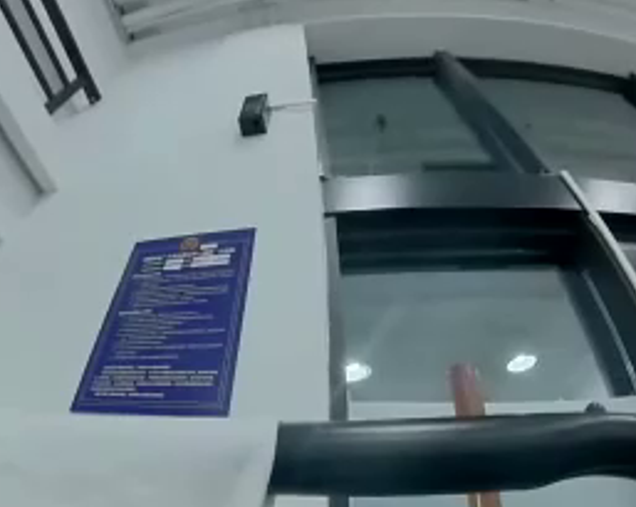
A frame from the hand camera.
In this image, the depth of the surface at (x=129, y=285) is roughly 74.0 centimetres.
The z-distance from the camera to the surface at (x=206, y=28) is 269.9 centimetres.
Between the surface at (x=112, y=218) and the surface at (x=538, y=327), the distance is 133.9 centimetres.
The distance from the surface at (x=206, y=28) to the surface at (x=30, y=389) is 293.0 centimetres.
The distance between the lens and the surface at (x=30, y=389) is 55.4 centimetres.
Of the two, the surface at (x=397, y=169) and the surface at (x=112, y=218), the one nearest the camera is the surface at (x=112, y=218).
